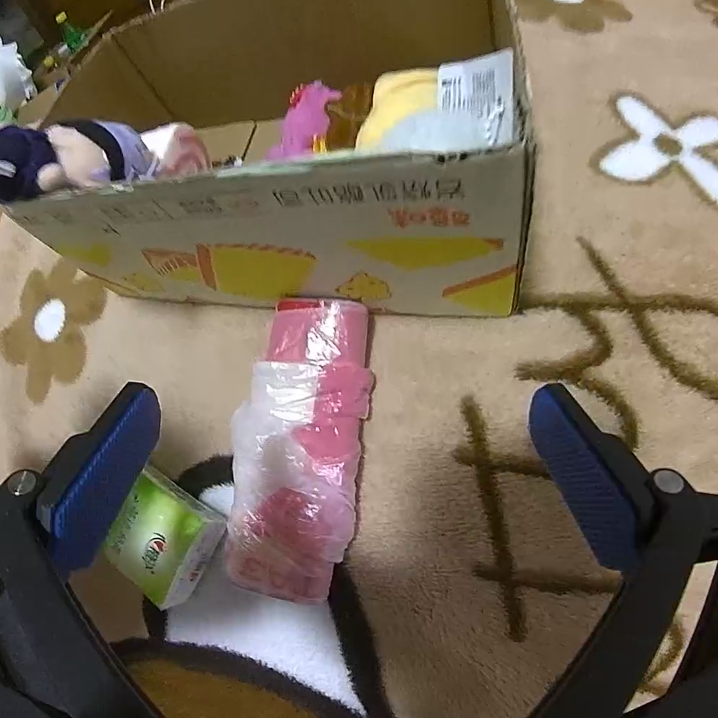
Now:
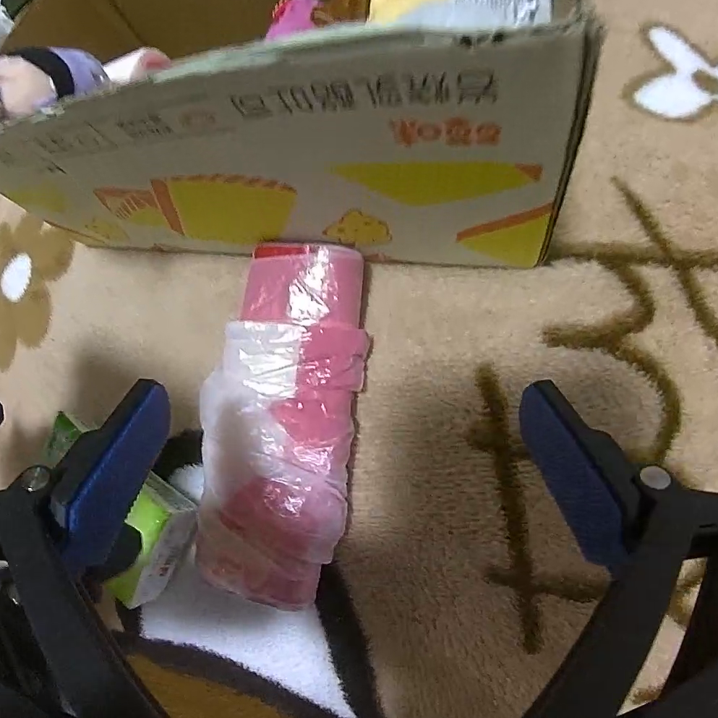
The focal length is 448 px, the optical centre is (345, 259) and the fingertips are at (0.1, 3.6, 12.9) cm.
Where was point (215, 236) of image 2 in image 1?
[244, 292]
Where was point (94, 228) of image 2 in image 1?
[131, 280]
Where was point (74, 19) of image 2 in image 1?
[110, 90]
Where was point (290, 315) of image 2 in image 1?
[308, 357]
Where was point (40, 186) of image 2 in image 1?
[90, 243]
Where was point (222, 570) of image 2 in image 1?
[248, 571]
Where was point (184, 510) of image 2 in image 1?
[215, 521]
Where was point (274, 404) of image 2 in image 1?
[296, 428]
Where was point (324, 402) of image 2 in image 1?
[337, 427]
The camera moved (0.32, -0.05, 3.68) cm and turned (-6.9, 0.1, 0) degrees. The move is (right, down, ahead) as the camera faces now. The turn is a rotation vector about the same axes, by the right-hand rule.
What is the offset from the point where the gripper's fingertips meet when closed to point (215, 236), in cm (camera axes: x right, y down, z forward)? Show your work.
Same point in image 1: (244, 292)
Lens distortion: small
With the camera's turn undone = (244, 292) rotated by (6.9, -0.1, 0) degrees = (243, 238)
Parallax in x = 243 - 215 = 28 px
Pixels from centre = 243 - 345 = -102 px
Depth = (focal length * move right - pixels from centre * move ahead) / parallax = (448 * 0.32 - (-102) * 3.68) / 28 = (143.36 - (-375.36)) / 28 = 518.72 / 28 = 18.5 cm
Right of the camera = (x - centre x) * depth / focal length = (215 - 345) * 18.5 / 448 = -5.4 cm
Down from the camera = (y - centre y) * depth / focal length = (236 - 259) * 18.5 / 448 = -0.9 cm
From the fingertips = (right, down, depth) - fingertips = (-5.4, -0.9, 18.5) - (0.1, 3.6, 12.9) = (-5.5, -4.5, 5.6) cm
Would closing now pinch that exact spot? no
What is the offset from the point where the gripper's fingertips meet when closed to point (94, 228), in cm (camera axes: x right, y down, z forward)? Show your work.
Same point in image 1: (131, 280)
Lens distortion: too large to triangulate
Estimated depth: about 19.3 cm
Right of the camera: about -12.2 cm
Down from the camera: about -1.5 cm
From the fingertips = (right, down, depth) - fingertips = (-12.2, -1.5, 19.3) - (0.1, 3.6, 12.9) = (-12.3, -5.1, 6.4) cm
Would closing now pinch that exact spot? no
